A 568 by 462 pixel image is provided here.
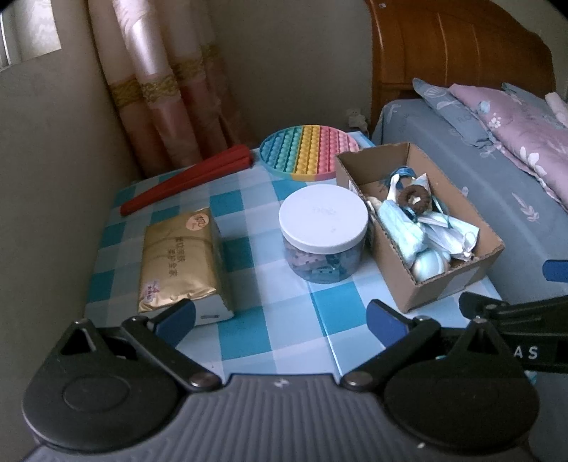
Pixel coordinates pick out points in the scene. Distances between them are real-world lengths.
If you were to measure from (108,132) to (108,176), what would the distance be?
0.12 meters

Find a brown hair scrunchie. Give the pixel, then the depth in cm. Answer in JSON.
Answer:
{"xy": [414, 197], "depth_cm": 29.4}

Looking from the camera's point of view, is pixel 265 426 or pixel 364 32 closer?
pixel 265 426

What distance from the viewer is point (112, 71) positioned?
41.9 cm

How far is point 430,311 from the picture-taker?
254mm

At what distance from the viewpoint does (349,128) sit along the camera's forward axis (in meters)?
1.22

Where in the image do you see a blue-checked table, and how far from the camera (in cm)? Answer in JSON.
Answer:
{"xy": [249, 334], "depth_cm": 26.7}

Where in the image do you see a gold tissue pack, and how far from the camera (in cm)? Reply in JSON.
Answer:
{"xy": [177, 255], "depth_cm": 27.2}

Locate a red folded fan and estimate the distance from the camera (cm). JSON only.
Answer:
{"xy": [188, 182], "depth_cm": 45.3}

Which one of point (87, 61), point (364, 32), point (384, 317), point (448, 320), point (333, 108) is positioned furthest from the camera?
point (333, 108)

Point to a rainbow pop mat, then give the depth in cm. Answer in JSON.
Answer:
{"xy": [309, 150], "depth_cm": 47.8}

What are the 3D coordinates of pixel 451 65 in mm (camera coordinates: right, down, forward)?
(780, -796, 835)

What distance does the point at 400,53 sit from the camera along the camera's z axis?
80.3cm

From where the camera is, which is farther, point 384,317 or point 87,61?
point 87,61

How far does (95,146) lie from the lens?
1.359ft

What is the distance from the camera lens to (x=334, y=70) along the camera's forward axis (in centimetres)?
98.3

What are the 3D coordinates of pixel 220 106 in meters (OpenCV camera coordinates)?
(-0.203, -0.434, 0.783)

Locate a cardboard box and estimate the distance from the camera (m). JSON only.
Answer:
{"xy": [457, 273], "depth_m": 0.221}

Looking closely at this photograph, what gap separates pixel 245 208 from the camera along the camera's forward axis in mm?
403

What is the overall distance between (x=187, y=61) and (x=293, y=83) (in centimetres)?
65.0

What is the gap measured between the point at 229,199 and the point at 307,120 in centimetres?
90.8

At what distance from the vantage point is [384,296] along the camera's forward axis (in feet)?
0.90

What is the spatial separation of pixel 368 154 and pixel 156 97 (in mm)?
423
